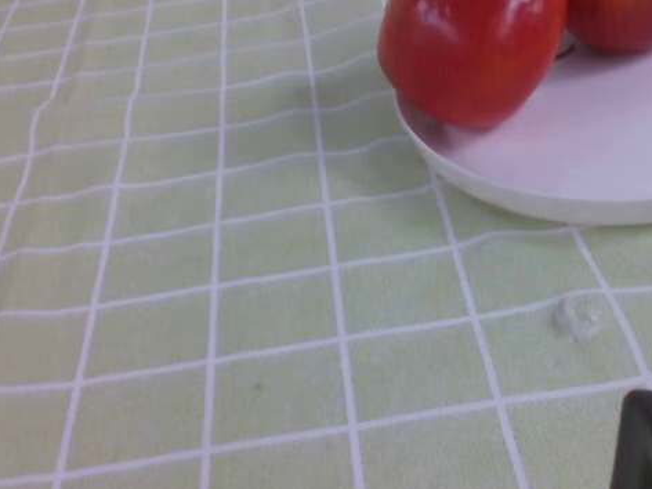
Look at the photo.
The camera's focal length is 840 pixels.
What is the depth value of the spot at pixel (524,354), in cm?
28.4 centimetres

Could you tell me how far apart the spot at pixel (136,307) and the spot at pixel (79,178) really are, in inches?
4.2 inches

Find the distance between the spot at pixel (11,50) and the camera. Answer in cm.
54.6 centimetres

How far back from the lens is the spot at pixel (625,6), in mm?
378 millimetres

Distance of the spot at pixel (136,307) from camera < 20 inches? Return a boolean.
true

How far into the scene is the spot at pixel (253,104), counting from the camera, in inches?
17.6 inches

